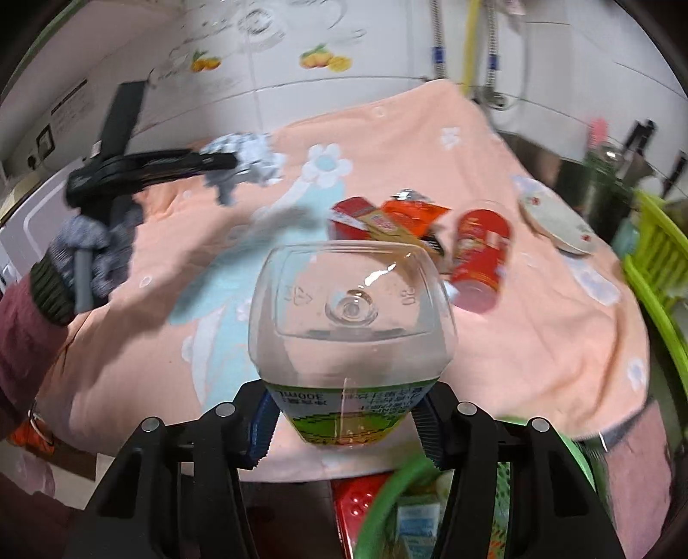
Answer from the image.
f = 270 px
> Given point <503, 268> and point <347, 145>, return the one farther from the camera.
point <347, 145>
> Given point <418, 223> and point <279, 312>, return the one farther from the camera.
point <418, 223>
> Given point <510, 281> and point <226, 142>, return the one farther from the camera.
point <510, 281>
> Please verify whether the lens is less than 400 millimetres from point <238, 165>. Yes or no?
yes
